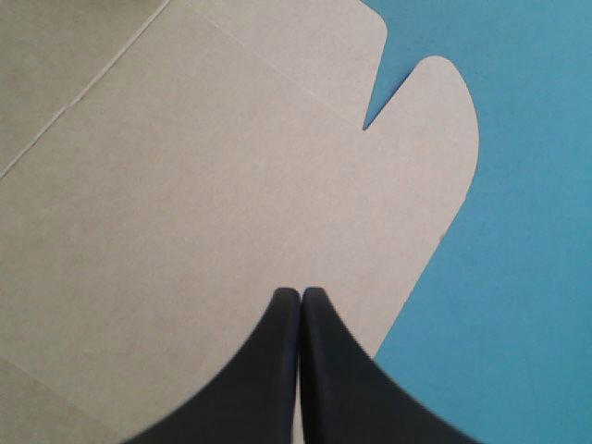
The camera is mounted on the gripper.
3D distance between pixel x=515, y=270 and pixel x=356, y=169 = 15.1 cm
pixel x=463, y=14 distance from lens = 40.3 cm
pixel x=537, y=356 depth estimate = 35.6 cm
measured depth of pixel x=122, y=96 = 33.2 cm
measured distance pixel x=230, y=74 to pixel x=465, y=16 = 21.5 cm
